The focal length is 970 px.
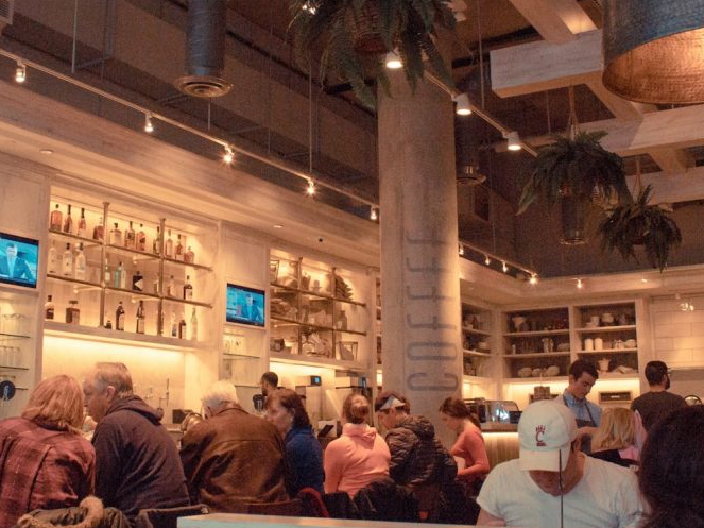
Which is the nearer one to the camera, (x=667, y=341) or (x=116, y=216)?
(x=116, y=216)

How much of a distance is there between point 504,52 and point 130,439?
3.86m

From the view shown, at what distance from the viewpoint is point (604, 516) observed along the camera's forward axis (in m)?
2.93

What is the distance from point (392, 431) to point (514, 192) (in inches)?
423

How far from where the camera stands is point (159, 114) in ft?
23.7

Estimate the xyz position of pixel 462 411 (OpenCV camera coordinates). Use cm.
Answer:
(76, 102, 674)

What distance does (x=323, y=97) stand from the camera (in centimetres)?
1175

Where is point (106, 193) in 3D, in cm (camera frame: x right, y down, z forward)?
(-211, -60, 820)

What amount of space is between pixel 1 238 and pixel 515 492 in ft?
17.6

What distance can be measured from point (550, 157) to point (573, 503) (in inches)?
185

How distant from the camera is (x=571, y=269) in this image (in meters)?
15.4

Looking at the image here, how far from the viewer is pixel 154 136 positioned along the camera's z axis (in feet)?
30.4

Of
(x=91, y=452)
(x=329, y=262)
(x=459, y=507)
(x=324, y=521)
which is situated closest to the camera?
(x=324, y=521)

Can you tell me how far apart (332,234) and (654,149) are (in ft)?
11.8

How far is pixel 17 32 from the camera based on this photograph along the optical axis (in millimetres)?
7978

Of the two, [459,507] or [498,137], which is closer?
[459,507]

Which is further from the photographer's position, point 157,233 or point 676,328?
point 676,328

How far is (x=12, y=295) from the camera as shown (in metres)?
7.43

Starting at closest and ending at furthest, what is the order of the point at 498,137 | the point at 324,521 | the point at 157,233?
the point at 324,521 < the point at 157,233 < the point at 498,137

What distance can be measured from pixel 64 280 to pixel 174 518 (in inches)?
189

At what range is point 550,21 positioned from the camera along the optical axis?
5840 millimetres

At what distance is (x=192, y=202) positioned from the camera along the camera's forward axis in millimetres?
8819

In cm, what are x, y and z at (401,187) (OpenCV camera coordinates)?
(44, -68, 860)
